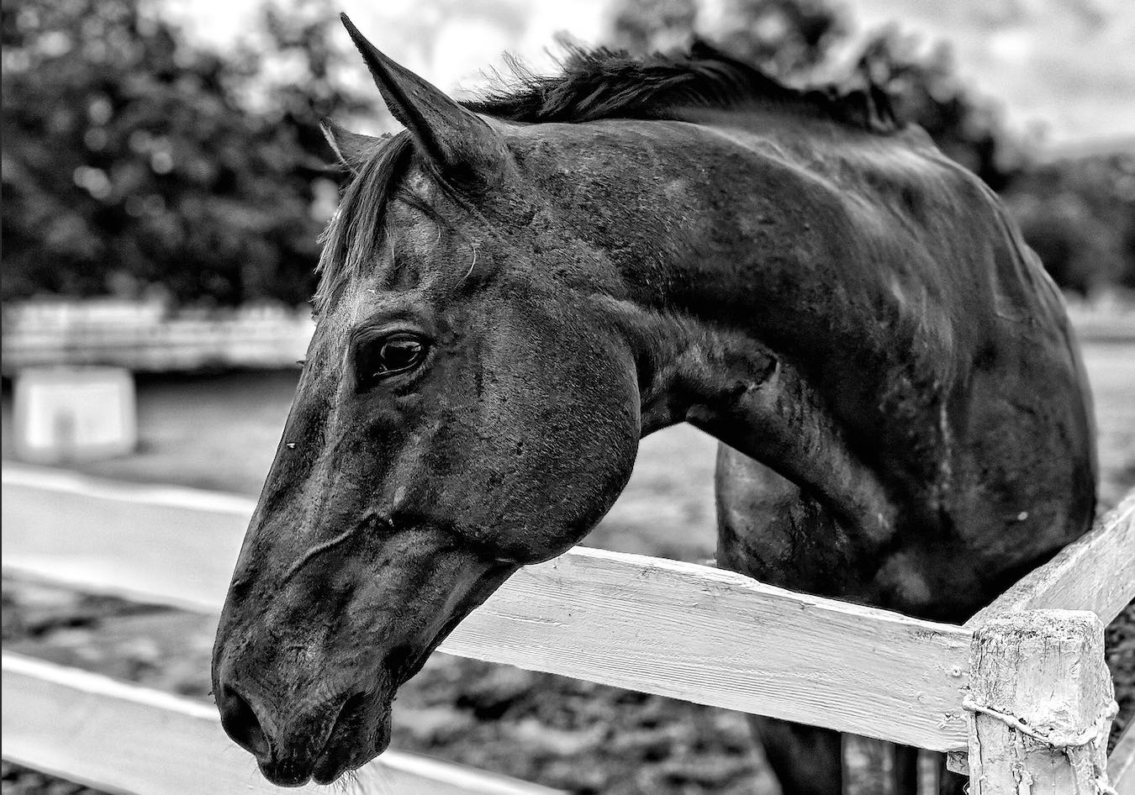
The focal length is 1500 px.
(1) Taking depth into account, what's the distance between the black horse seen at (629, 340) and the fence post seen at (1038, 706), in centimeters? Answer in a sentence.
Solution: It comes to 51 cm.
(2) Estimate the distance from the camera to the fence post seen at (1038, 706). I need it in centimeters. Answer in a sentence.
Solution: It's 138 cm away.
(3) Planning a pinch grasp: is the fence post seen at (1038, 706) narrower than the 6.5 cm finger gap? Yes or no?
Solution: no
